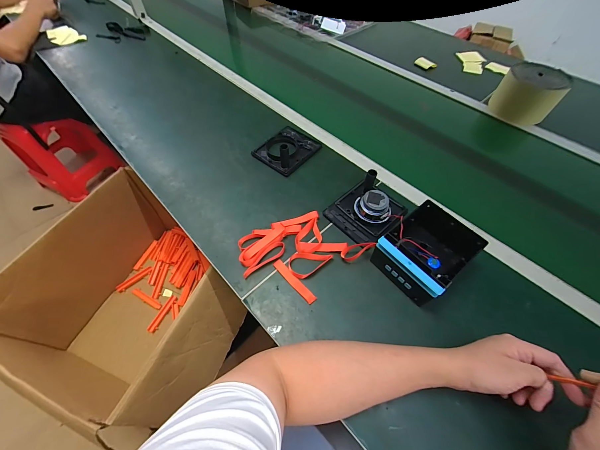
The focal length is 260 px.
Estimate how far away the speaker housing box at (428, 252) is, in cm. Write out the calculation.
Edge pixels: (454, 218), (394, 285)
Actual span ≈ 15.9 cm
Span in the image = √((454 − 394)² + (285 − 218)²) = 90 px
Depth = focal length × actual span / span in the image = 260 × 15.9 / 90 = 45.9 cm
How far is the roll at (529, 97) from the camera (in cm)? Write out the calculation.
Edge pixels: (550, 66), (508, 122)
Actual span ≈ 19.5 cm
Span in the image = √((550 − 508)² + (122 − 66)²) = 70 px
Depth = focal length × actual span / span in the image = 260 × 19.5 / 70 = 72.4 cm
